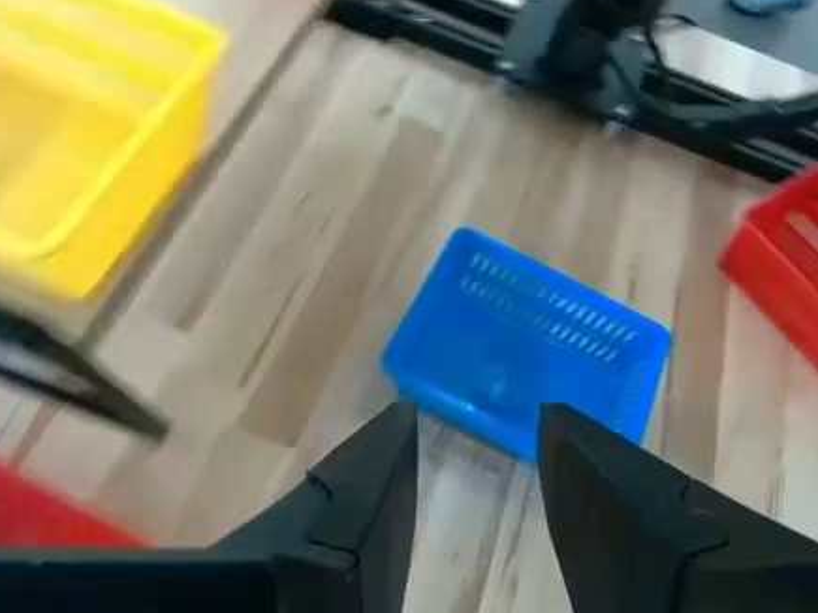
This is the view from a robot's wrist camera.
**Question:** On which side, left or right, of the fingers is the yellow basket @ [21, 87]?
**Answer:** left

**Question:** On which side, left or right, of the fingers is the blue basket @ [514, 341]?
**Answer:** right

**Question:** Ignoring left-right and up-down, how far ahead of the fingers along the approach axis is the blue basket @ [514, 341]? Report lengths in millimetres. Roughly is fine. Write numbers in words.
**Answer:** three hundred three millimetres

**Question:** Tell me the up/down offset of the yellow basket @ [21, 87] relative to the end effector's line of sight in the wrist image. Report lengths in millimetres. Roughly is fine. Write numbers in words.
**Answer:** up: sixty-three millimetres

